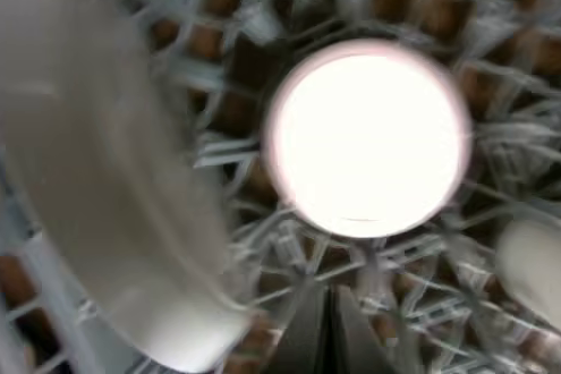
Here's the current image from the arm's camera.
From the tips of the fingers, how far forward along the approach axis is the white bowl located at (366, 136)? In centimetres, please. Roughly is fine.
11 centimetres forward.

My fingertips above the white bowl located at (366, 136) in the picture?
No.

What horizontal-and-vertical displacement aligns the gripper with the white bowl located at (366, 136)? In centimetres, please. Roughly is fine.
Move 2 centimetres to the right and 1 centimetre up.

